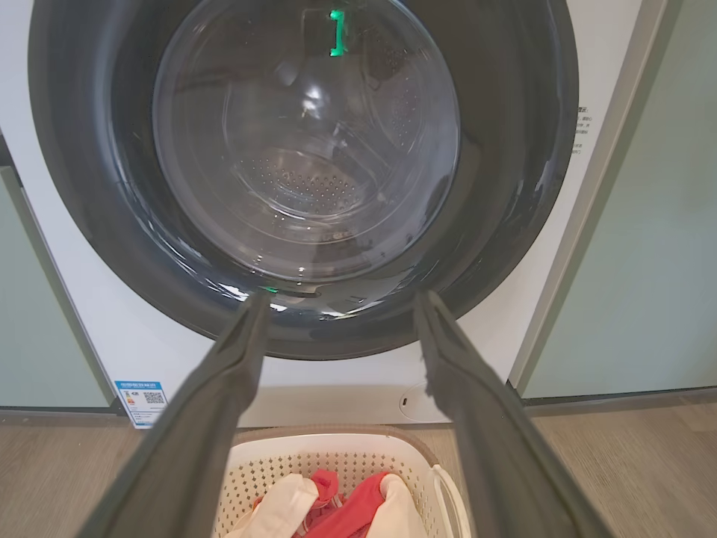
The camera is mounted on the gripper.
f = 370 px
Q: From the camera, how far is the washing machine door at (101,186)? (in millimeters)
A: 348 millimeters
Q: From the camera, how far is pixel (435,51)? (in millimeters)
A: 319 millimeters
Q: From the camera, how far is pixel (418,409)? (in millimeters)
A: 611 millimeters
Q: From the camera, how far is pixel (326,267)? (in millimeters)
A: 450 millimeters
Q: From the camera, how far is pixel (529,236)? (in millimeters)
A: 375 millimeters
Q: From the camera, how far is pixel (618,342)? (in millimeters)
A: 561 millimeters
